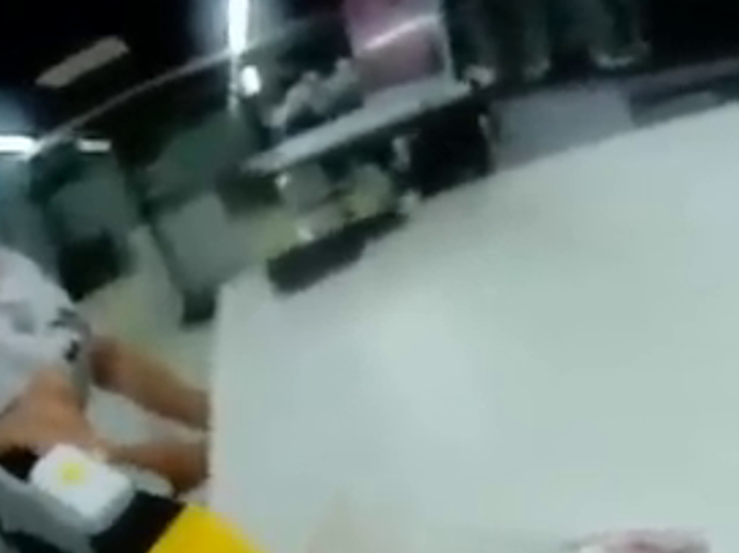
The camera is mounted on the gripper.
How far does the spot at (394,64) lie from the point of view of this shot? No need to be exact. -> around 81cm
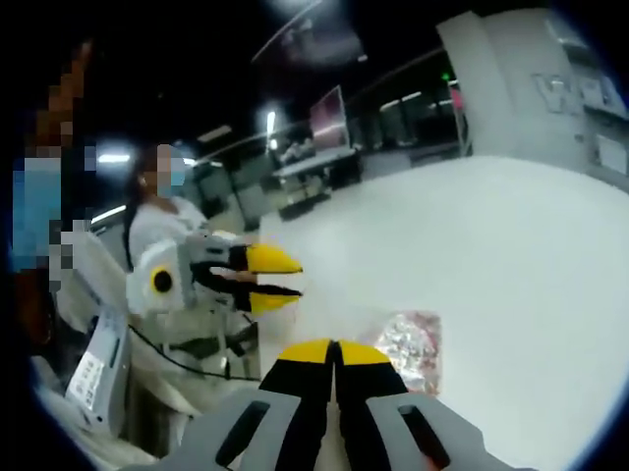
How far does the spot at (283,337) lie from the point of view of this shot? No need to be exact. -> around 20cm
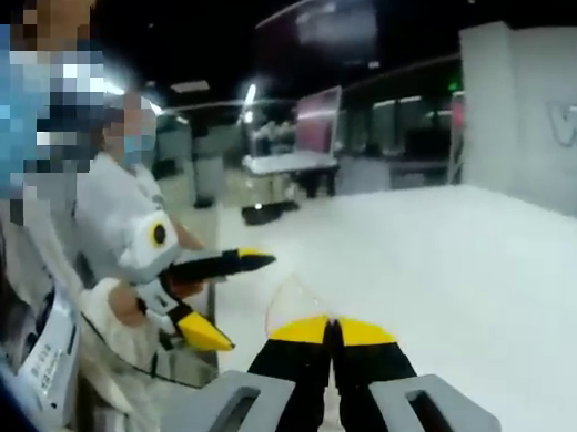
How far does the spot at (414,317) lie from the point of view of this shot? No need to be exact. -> around 21cm
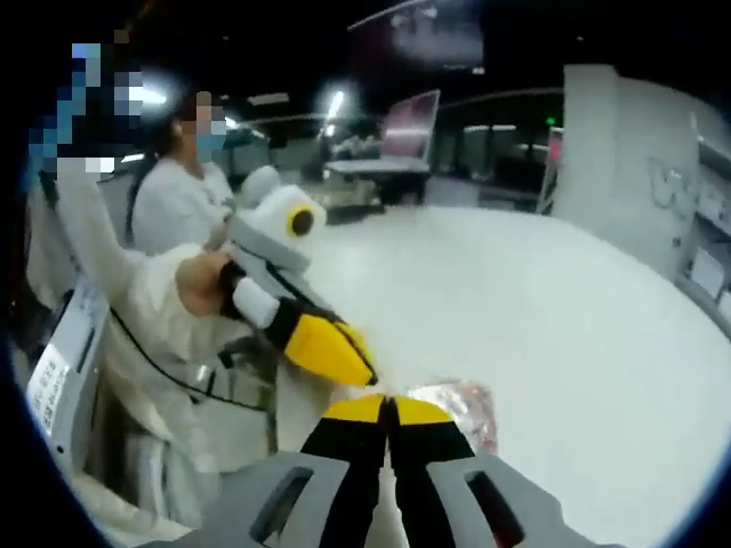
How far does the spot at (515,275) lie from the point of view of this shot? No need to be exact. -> around 37cm
